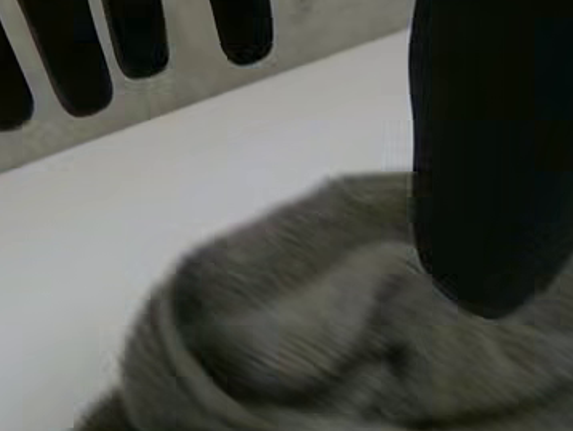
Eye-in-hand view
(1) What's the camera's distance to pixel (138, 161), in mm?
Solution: 635 mm
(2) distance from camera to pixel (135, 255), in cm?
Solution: 48.7 cm
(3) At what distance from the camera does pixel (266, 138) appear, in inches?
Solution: 25.3 in
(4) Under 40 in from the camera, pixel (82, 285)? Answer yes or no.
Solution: yes
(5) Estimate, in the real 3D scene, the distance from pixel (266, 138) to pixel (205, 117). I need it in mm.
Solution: 98 mm
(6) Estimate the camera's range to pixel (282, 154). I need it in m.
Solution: 0.611 m
